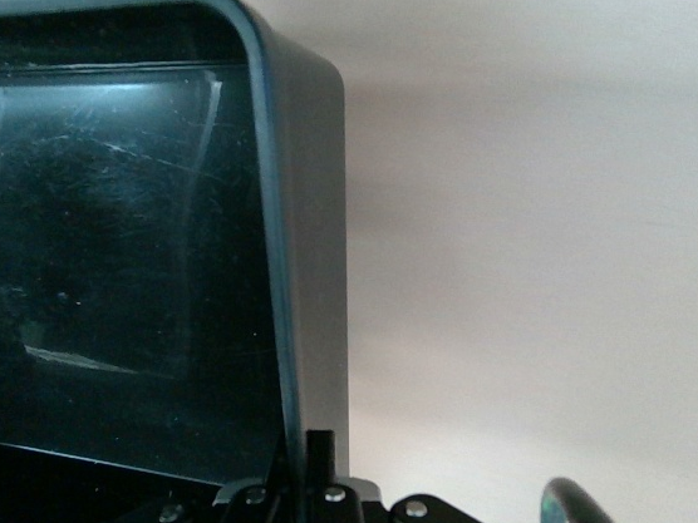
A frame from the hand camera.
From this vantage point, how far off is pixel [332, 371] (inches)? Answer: about 6.9 in
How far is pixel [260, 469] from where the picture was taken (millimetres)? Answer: about 278 mm
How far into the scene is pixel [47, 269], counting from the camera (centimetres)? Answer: about 28.0 cm
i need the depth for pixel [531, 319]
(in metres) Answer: about 0.347 m
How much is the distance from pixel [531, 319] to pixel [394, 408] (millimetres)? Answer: about 149 mm
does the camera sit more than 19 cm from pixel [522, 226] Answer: yes
